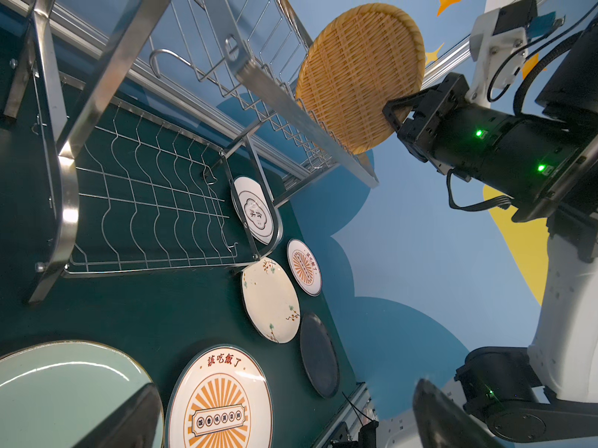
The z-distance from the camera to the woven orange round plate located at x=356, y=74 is 357 millimeters.
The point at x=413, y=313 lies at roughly 737 millimeters from the camera.
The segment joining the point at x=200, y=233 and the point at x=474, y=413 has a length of 496 millimeters.
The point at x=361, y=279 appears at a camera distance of 807 millimeters.
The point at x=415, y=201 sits 756 millimeters from the camera.
